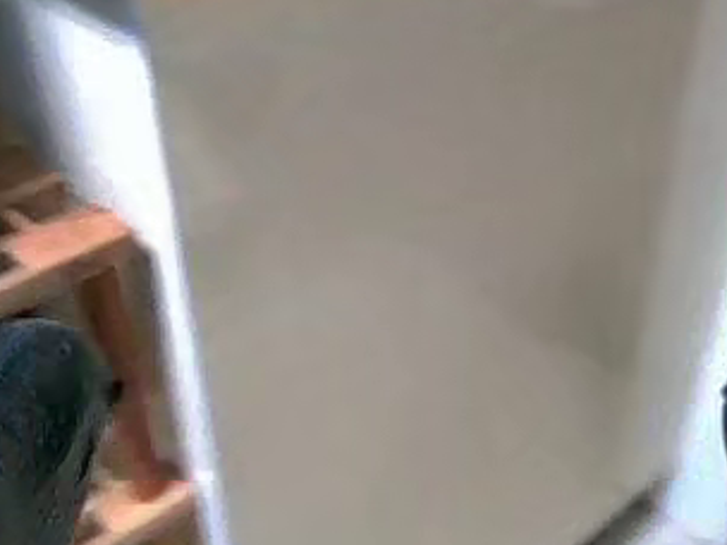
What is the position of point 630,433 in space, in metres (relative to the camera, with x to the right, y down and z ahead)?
(0.218, 0.132, 0.797)

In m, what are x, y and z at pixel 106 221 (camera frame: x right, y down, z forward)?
(-0.116, -0.023, 0.434)

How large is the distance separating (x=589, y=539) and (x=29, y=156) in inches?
23.51

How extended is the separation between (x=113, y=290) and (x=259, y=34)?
137mm

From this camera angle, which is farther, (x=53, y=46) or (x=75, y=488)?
(x=53, y=46)

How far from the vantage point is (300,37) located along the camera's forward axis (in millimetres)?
384

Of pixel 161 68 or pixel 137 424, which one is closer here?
pixel 161 68

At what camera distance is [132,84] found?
0.363 m

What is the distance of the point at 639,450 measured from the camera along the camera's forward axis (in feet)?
2.666

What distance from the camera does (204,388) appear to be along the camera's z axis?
0.455 m

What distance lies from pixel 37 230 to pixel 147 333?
0.069 m

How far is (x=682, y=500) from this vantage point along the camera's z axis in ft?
2.911

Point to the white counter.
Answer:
(417,170)

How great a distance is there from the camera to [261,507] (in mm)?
531

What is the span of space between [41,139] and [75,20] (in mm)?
105

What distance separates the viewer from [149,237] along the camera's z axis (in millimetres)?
419

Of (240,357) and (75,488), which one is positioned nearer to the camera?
(75,488)

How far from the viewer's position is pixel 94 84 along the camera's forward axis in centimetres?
39.0
